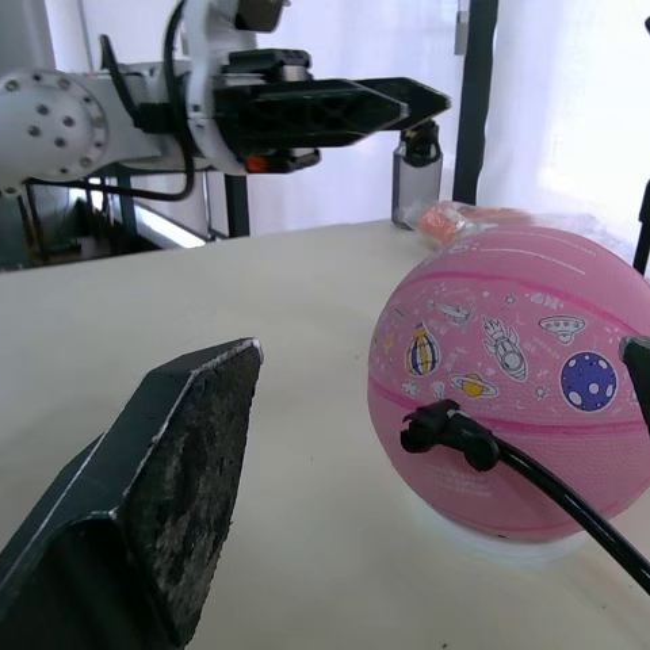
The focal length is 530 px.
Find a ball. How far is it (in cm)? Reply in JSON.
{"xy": [519, 381], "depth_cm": 23.3}
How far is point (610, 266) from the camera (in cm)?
26.2
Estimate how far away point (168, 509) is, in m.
0.063
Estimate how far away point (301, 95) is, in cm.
26.2
